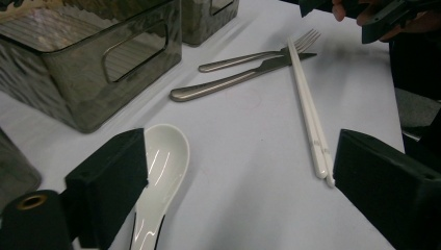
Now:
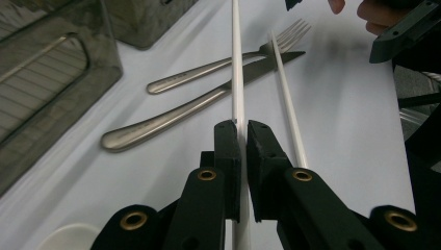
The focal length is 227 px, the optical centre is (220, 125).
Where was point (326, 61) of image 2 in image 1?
[333, 60]
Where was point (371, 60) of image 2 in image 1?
[363, 41]
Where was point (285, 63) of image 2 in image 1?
[301, 59]
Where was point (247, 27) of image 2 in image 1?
[270, 36]
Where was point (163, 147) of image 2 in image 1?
[212, 102]
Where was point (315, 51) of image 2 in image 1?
[325, 54]
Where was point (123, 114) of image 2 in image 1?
[183, 82]
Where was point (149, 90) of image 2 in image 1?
[200, 69]
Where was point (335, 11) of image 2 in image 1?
[338, 19]
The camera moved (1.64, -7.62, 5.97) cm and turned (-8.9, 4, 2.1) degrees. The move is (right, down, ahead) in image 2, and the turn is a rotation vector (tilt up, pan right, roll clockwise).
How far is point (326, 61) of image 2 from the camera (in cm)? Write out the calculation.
In image 1: (333, 60)
Lens distortion: small
Corrected for the turn = (333, 60) rotated by (8.9, -4, -2.1) degrees = (317, 19)
Shift in y = 19 − 61 = -42 px
Pixels from centre = 19 − 125 = -106 px
Depth = (focal length × move down − pixels from centre × move ahead) ÷ shift = (227 × (-7.62) − (-106) × 5.97) ÷ (-42) = (-1729.74 − (-632.82)) ÷ (-42) = -1096.92 ÷ (-42) = 26.1 cm
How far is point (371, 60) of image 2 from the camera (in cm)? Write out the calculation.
In image 1: (363, 41)
Lens distortion: small
Corrected for the turn = (363, 41) rotated by (8.9, -4, -2.1) degrees = (347, -3)
Shift in y = -3 − 60 = -63 px
Pixels from centre = -3 − 125 = -128 px
Depth = (focal length × move down − pixels from centre × move ahead) ÷ shift = (227 × (-7.62) − (-128) × 5.97) ÷ (-63) = (-1729.74 − (-764.16)) ÷ (-63) = -965.58 ÷ (-63) = 15.3 cm
